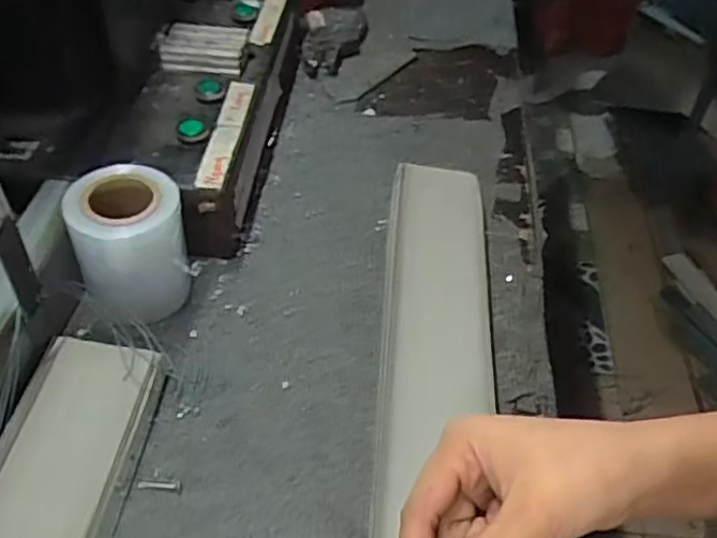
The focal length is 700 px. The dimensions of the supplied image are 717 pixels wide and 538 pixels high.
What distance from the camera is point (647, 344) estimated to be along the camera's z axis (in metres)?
1.769

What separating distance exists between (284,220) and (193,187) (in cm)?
11.7

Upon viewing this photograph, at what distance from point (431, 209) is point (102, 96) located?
319 mm

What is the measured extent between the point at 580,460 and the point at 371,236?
0.404 m

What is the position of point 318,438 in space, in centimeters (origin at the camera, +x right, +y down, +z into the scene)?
(-2.9, 12.6, 51.8)

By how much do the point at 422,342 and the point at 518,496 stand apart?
29.9 cm

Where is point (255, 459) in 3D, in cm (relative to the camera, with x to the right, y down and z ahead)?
(-7.4, 13.8, 50.8)

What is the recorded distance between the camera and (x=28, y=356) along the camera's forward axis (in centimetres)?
50.6

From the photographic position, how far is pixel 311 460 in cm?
50.5

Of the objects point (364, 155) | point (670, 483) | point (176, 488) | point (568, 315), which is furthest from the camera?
point (568, 315)

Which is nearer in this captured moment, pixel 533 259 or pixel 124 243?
pixel 124 243

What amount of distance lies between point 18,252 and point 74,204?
63 mm

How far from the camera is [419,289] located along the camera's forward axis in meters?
0.632

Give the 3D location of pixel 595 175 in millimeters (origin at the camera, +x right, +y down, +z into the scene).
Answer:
(782, -310, 2278)

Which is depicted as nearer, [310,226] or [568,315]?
[310,226]

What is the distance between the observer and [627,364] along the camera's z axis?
174.1cm

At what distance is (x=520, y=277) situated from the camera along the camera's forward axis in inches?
25.57

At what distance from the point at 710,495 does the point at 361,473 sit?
0.810ft

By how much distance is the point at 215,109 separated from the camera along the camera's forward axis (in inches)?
25.26

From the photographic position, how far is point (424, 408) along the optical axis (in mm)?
540

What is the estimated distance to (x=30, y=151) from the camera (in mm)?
584

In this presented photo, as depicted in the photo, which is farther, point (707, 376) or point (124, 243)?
point (707, 376)

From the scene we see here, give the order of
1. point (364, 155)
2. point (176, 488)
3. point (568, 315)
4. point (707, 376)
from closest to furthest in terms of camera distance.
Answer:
point (176, 488)
point (364, 155)
point (707, 376)
point (568, 315)
